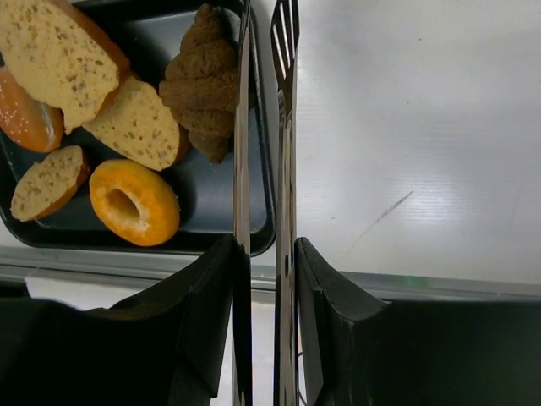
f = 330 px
If the round bun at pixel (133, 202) were slid straight up to the top edge of the photo, would it still be in the left half?
yes
With a dark bar growing down from the image's top, would the croissant stay uncovered longer than the round bun?
no
